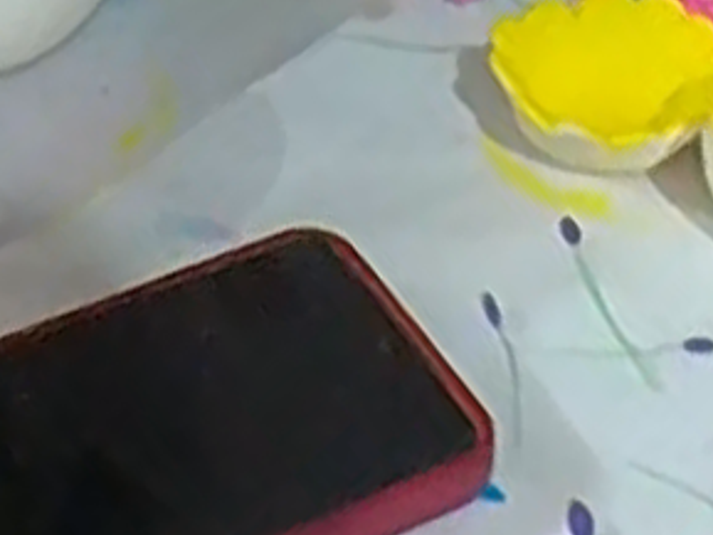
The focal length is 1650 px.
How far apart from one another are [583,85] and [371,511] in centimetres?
13.3

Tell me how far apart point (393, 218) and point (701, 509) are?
0.11 meters

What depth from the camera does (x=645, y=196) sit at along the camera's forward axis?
40.0 centimetres

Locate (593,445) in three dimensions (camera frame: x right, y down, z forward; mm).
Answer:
(48, 36, 341)

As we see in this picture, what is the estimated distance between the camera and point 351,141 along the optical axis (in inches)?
16.64

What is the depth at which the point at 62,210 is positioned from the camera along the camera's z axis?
1.326 feet

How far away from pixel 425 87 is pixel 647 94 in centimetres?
6.1

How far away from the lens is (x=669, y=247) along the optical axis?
388 millimetres

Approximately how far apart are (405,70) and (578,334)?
10.7cm

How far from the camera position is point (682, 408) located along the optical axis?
0.35 m

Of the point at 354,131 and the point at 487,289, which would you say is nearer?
the point at 487,289

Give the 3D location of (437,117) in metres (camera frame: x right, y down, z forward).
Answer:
(0.021, -0.039, 0.429)

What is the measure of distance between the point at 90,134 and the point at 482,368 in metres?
0.13

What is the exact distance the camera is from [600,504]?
0.33 m

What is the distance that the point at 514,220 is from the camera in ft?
1.30

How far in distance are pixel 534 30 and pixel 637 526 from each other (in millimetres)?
138

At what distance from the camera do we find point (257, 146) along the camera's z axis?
42.4cm

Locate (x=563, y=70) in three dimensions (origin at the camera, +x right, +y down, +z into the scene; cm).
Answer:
(4.9, -4.7, 40.2)

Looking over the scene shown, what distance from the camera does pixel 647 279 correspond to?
14.98 inches
